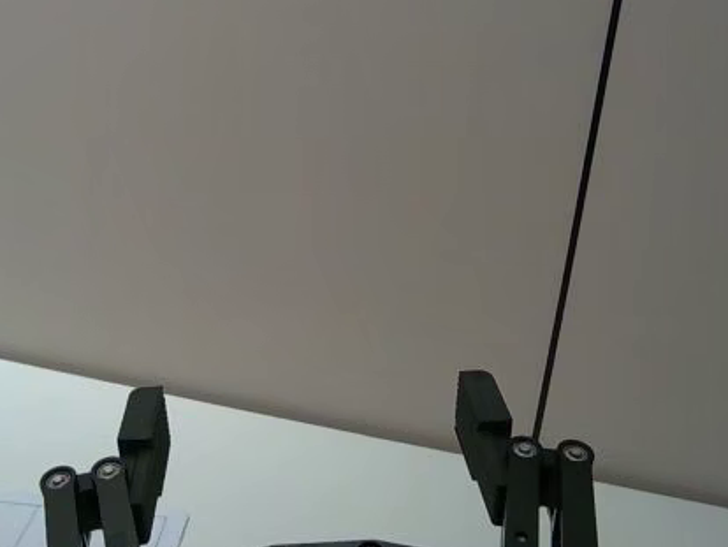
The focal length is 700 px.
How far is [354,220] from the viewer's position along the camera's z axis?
0.430 m

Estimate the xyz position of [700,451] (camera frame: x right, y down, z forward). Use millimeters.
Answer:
(206, 108, 456)

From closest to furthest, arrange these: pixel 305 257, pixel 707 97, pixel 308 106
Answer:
pixel 707 97
pixel 308 106
pixel 305 257

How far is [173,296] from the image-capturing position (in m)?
0.486

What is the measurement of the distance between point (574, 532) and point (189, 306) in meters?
0.392

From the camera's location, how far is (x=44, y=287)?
1.665ft

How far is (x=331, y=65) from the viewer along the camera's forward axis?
0.388m

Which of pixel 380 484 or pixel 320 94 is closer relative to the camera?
pixel 320 94

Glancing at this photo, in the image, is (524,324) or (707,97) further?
(524,324)

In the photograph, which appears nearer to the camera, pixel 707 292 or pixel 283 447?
pixel 707 292

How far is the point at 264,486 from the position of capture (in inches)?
17.40

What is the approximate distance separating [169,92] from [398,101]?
0.467 feet

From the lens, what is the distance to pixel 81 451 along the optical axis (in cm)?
44.8

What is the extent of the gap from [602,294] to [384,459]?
0.175 metres

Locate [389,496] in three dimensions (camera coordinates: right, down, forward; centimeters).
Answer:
(1.5, 13.8, 44.5)

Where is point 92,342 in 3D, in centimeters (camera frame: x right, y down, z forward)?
(-21.0, 5.3, 52.2)

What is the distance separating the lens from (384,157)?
407 millimetres

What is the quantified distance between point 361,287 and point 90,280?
20.4cm

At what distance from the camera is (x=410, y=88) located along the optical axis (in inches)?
15.17

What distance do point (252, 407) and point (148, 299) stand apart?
0.362 ft

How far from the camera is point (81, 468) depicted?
0.435 metres

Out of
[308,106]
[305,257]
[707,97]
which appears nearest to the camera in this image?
[707,97]

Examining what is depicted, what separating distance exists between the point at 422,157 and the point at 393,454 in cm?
20.1
